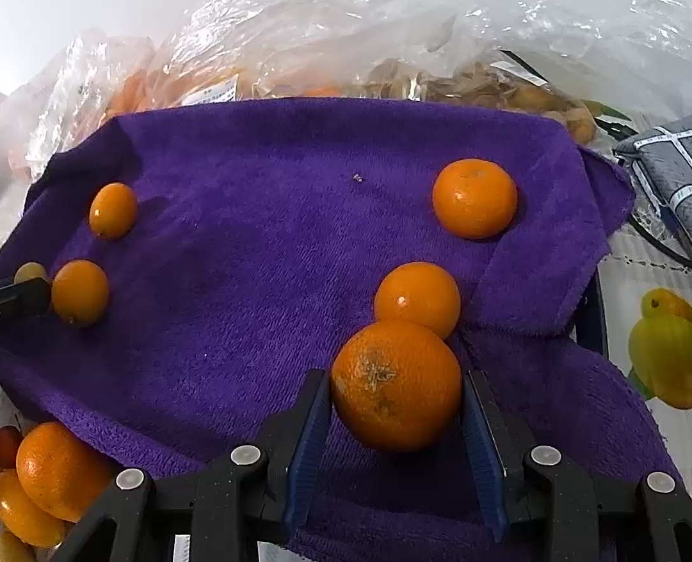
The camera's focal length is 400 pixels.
From the look of it, the point at column 634, row 144 is 16.9 cm from the camera.
Behind the point at column 303, row 450, at a greater camera distance, sits the point at column 433, row 350, by 2.7 cm.
The distance from the camera to the point at column 433, row 101 is 22.0 cm.
